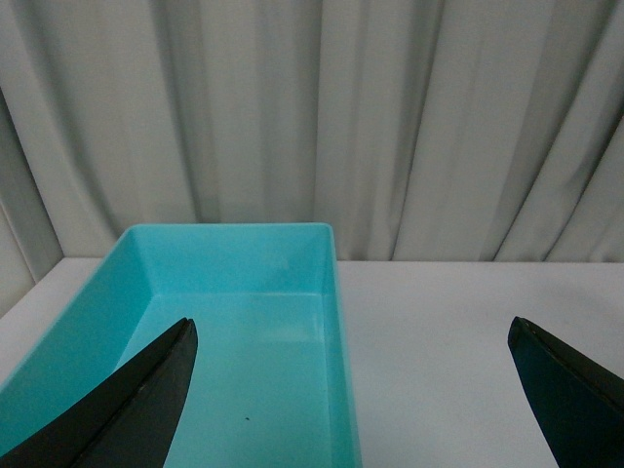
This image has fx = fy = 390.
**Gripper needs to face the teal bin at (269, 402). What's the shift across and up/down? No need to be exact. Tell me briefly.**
You'd go 49 mm to the left and 248 mm down.

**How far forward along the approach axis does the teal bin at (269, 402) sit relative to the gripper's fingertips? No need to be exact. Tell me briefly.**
I'd say 164 mm.

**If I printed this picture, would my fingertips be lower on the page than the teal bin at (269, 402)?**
No.

